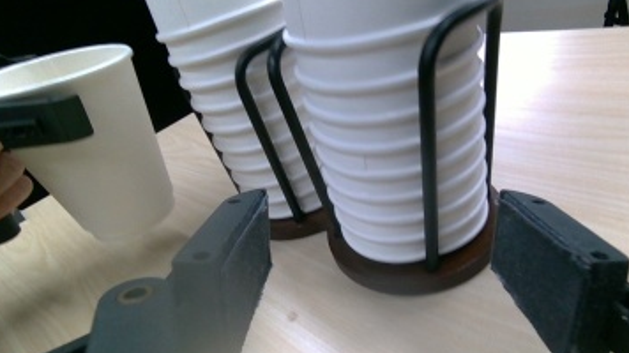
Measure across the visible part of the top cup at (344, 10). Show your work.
True span: about 6.5 cm
Edge pixels: (285, 10), (453, 10)
Apparent span = 453 - 285 = 168 px
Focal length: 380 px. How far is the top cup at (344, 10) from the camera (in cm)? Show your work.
Distance from the camera = focal length * true span / apparent span = 380 * 6.5 / 168 = 14.7 cm
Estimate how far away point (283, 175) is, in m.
0.241
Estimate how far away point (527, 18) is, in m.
1.415
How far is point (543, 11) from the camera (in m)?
1.367
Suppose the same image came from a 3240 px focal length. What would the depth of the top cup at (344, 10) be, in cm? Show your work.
Distance from the camera = focal length * true span / apparent span = 3240 * 6.5 / 168 = 125.4 cm
